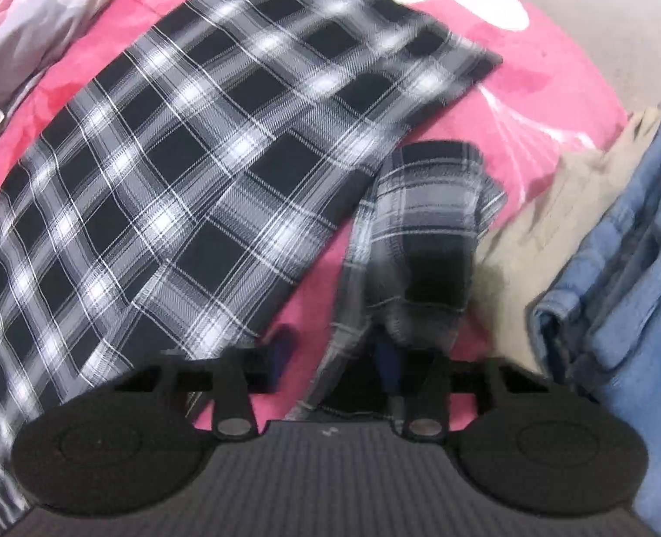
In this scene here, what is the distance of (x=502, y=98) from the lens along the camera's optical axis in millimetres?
170

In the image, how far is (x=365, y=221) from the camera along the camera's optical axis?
0.503 ft

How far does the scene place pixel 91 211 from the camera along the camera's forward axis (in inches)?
6.31

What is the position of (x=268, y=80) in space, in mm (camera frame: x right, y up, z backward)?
(-38, 113, -169)

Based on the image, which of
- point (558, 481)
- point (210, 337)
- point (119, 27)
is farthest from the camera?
point (119, 27)

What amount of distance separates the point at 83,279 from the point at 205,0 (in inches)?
9.09

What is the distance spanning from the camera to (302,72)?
170 millimetres

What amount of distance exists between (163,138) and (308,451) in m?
0.186

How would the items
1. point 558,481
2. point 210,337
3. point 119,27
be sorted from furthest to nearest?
1. point 119,27
2. point 210,337
3. point 558,481

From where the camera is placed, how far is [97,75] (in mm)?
173

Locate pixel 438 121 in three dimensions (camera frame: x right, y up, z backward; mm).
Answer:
(62, 85, -166)

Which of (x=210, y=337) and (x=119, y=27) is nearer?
(x=210, y=337)

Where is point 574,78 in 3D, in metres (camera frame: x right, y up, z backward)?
(0.206, 0.158, -0.178)

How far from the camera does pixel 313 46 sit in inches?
6.78

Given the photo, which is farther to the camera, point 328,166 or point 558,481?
point 328,166

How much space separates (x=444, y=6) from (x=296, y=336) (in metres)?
0.262

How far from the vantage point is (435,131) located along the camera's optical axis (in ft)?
0.541

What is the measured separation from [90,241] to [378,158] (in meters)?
0.177

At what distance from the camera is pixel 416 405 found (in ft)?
0.213

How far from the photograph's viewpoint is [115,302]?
0.502 ft

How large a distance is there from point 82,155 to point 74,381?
15.1cm

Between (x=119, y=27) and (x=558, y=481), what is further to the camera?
(x=119, y=27)

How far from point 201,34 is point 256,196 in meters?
0.144
